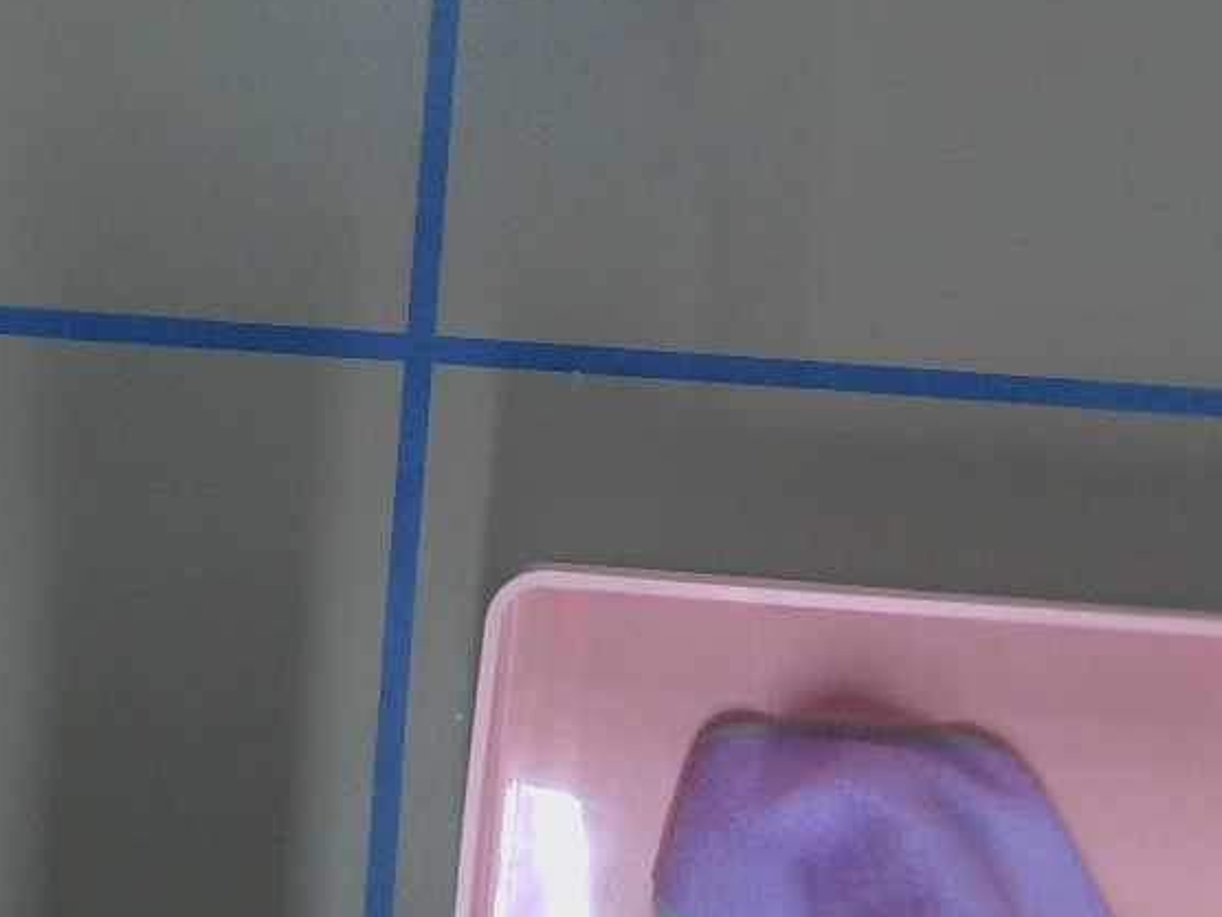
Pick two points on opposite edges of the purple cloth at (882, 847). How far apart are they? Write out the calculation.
Real size ≈ 14.4 cm
Edges: (662, 847), (1073, 847)
Size in the image = 1073 - 662 = 411 px
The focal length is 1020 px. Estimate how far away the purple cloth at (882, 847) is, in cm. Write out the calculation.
Depth = focal length × real size / size in the image = 1020 × 14.4 / 411 = 35.7 cm
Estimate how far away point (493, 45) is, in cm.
36.5
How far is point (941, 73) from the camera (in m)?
0.37
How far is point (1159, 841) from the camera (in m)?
0.37
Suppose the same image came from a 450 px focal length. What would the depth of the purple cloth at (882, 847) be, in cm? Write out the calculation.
Depth = focal length × real size / size in the image = 450 × 14.4 / 411 = 15.8 cm
